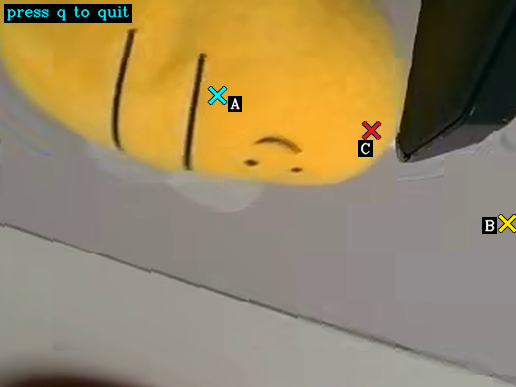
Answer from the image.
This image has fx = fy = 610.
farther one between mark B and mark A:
mark B
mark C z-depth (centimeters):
15.1
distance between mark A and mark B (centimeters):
12.9
